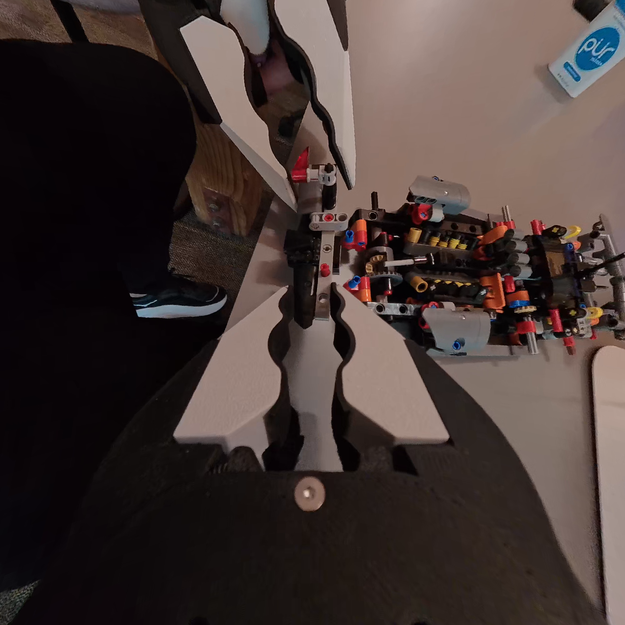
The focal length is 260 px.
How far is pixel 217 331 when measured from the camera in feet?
1.279

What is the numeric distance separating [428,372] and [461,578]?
0.048 meters

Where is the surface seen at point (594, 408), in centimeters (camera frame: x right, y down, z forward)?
(23.5, 8.0, 21.9)

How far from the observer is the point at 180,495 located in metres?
0.049

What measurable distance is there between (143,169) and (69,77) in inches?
3.84

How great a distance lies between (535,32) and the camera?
32.7 cm

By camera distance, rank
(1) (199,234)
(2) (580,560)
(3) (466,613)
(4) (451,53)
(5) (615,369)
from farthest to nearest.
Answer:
(1) (199,234), (4) (451,53), (5) (615,369), (2) (580,560), (3) (466,613)

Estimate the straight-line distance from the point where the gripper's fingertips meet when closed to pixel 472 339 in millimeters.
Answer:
98

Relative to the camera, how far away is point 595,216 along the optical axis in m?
0.277

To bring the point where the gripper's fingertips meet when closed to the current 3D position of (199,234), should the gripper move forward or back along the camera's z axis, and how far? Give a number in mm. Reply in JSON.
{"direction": "forward", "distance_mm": 787}

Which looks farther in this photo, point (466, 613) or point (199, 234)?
point (199, 234)

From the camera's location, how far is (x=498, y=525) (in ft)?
0.159

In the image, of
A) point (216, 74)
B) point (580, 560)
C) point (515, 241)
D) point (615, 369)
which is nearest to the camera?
point (216, 74)

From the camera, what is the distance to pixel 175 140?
38.7cm

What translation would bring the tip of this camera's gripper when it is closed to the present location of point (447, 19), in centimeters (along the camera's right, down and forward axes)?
(14.8, -30.6, 13.5)

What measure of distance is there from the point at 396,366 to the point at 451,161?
0.246 metres

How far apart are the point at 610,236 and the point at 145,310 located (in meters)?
0.886

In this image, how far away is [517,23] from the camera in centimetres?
32.0

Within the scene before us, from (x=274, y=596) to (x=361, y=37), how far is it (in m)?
0.370

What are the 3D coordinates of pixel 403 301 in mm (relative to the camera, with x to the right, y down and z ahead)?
(63, -8, 182)

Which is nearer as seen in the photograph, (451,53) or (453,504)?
(453,504)

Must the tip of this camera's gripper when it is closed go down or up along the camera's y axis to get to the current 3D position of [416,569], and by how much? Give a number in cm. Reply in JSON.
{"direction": "down", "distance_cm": 5.5}

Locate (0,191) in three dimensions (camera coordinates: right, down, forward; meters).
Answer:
(-0.259, -0.101, 0.218)

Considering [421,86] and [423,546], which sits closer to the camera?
[423,546]

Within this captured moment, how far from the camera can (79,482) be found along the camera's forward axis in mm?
221

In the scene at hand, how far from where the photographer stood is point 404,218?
180mm

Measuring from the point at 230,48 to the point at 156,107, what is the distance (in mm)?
313
